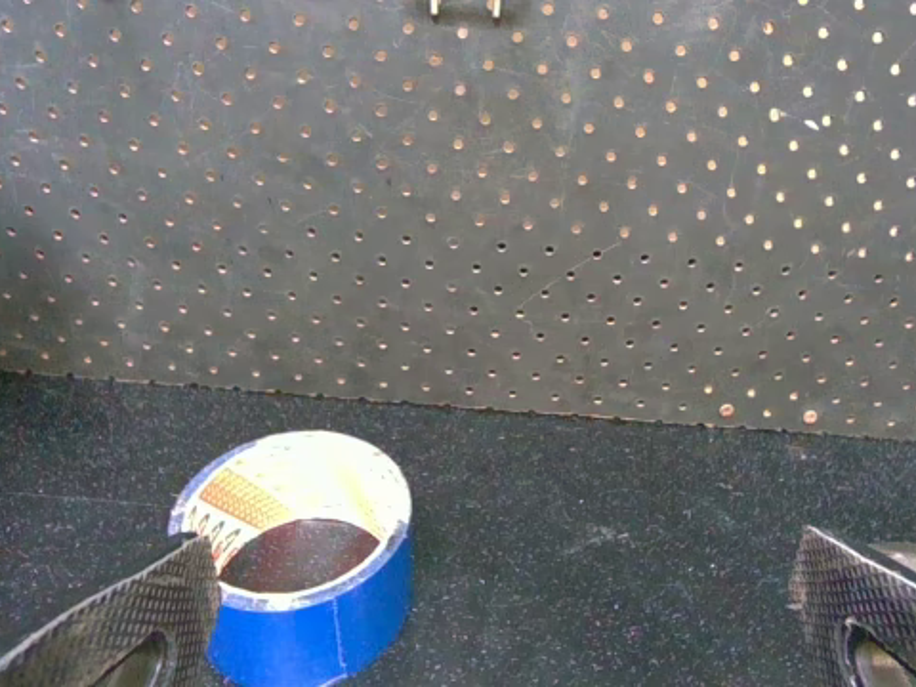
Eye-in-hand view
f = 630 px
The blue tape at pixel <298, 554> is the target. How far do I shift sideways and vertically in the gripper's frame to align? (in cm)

left by 9.6, down by 13.9

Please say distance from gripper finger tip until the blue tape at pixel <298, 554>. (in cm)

21.2

